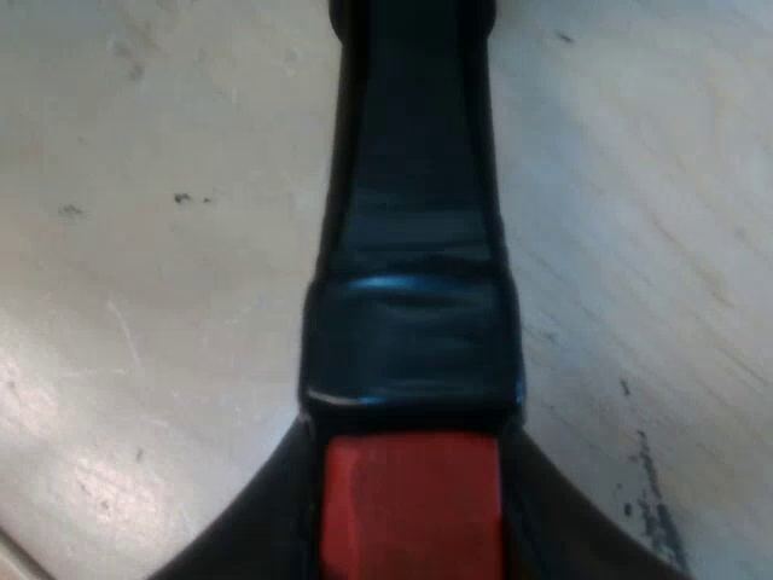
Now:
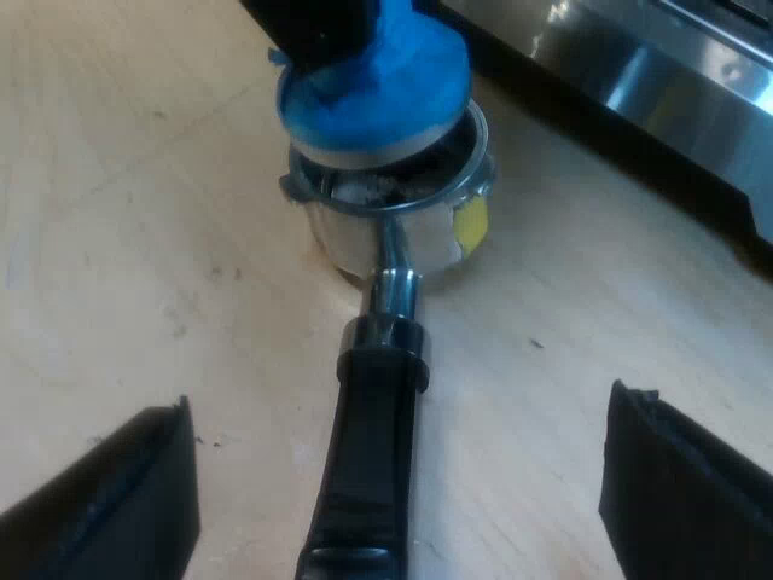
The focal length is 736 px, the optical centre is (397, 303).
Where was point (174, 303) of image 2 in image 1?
[123, 39]
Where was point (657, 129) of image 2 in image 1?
out of view
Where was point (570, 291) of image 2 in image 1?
out of view
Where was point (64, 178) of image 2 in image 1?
out of view
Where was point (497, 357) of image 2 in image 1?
[520, 58]
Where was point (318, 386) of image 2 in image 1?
[312, 119]
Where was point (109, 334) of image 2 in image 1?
[55, 85]
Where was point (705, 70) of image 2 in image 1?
out of view
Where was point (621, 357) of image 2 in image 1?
[670, 39]
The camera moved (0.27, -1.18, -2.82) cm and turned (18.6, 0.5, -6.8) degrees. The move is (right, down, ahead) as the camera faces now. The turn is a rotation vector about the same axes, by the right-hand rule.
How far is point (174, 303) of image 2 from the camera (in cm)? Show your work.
Same point in image 1: (123, 39)
Lens distortion: small
With the camera's turn undone = (123, 39) rotated by (-18.6, -0.5, 6.8) degrees = (151, 259)
Shift in y = 259 - 303 = -44 px
Pixels from centre = 259 - 303 = -44 px
Depth = (focal length · move down - pixels from centre · move ahead) / shift = (736 · (-1.18) - (-44) · (-2.82)) / (-44) = (-868.48 - 124.08) / (-44) = -992.56 / (-44) = 22.6 cm
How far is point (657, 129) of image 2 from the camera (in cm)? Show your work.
Same point in image 1: out of view, so can't triangulate
Depth by eye ≈ 24.7 cm
